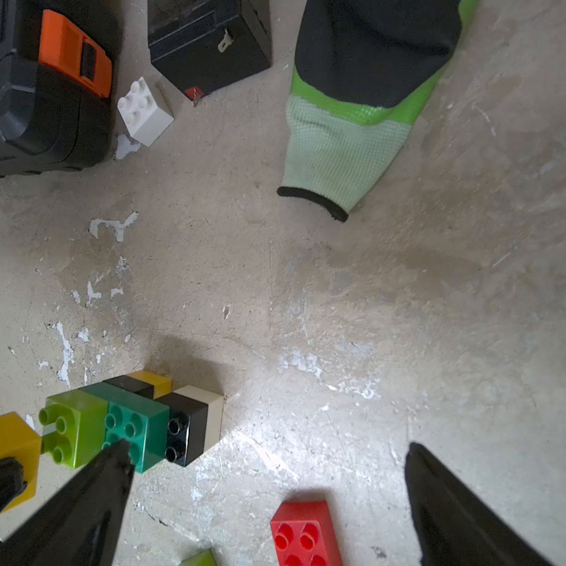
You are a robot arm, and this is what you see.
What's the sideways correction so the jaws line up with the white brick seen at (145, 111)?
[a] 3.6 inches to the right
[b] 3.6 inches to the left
b
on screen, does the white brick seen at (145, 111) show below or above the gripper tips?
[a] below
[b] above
b
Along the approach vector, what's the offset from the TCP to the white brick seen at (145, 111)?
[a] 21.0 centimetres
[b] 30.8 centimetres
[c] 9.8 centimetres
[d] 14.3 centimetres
a
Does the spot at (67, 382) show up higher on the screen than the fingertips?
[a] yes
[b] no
a
